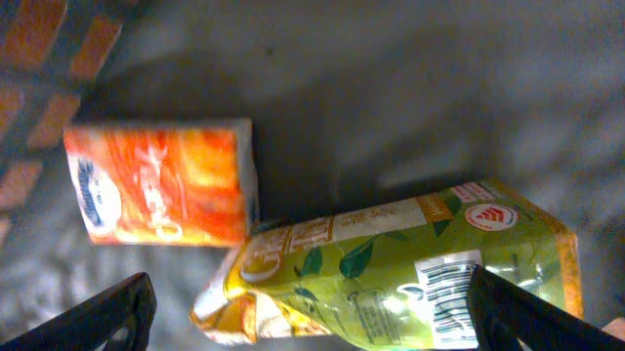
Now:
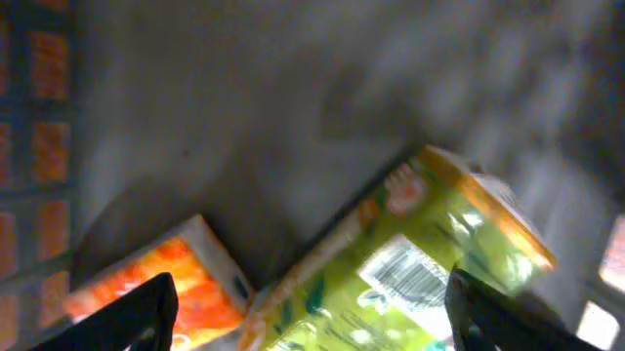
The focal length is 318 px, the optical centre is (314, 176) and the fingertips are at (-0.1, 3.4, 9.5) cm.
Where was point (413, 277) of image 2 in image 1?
[459, 293]
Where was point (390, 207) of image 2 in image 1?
[466, 217]
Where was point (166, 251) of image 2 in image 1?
[211, 138]
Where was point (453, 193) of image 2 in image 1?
[549, 239]
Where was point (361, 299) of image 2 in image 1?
[402, 288]
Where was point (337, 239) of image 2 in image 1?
[391, 217]
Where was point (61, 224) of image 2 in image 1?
[103, 51]
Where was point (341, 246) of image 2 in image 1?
[397, 226]
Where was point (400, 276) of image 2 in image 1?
[450, 286]
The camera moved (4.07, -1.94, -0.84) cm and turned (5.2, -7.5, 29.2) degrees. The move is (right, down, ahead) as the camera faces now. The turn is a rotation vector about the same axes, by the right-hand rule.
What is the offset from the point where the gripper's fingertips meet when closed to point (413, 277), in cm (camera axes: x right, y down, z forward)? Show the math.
Same point in image 1: (459, 293)
Lens distortion: small
With the camera's turn undone = (459, 293) rotated by (-5.2, 7.5, -29.2) degrees = (569, 229)
Parallax in x = 569 - 413 = 156 px
Pixels from centre = 569 - 314 = 255 px
Depth = (focal length * move right - pixels from centre * move ahead) / parallax = (318 * 4.07 - 255 * (-0.84)) / 156 = (1294.26 - (-214.2)) / 156 = 1508.46 / 156 = 9.7 cm
Right of the camera = (x - centre x) * depth / focal length = (413 - 314) * 9.7 / 318 = 3.0 cm
Down from the camera = (y - centre y) * depth / focal length = (277 - 176) * 9.7 / 318 = 3.1 cm
From the fingertips = (right, down, depth) - fingertips = (3.0, 3.1, 9.7) - (-0.1, 3.4, 9.5) = (3.1, -0.3, 0.2) cm
If I closed now, would that point be between the fingertips? maybe
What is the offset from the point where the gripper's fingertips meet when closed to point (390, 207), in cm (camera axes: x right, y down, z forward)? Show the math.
Same point in image 1: (466, 217)
Lens distortion: small
With the camera's turn undone = (466, 217) rotated by (-5.2, 7.5, -29.2) degrees = (528, 152)
Parallax in x = 528 - 390 = 138 px
Pixels from centre = 528 - 314 = 214 px
Depth = (focal length * move right - pixels from centre * move ahead) / parallax = (318 * 4.07 - 214 * (-0.84)) / 138 = (1294.26 - (-179.76)) / 138 = 1474.02 / 138 = 10.7 cm
Right of the camera = (x - centre x) * depth / focal length = (390 - 314) * 10.7 / 318 = 2.6 cm
Down from the camera = (y - centre y) * depth / focal length = (207 - 176) * 10.7 / 318 = 1.0 cm
From the fingertips = (right, down, depth) - fingertips = (2.6, 1.0, 10.7) - (-0.1, 3.4, 9.5) = (2.7, -2.4, 1.2) cm
If I closed now, would that point be between the fingertips? no
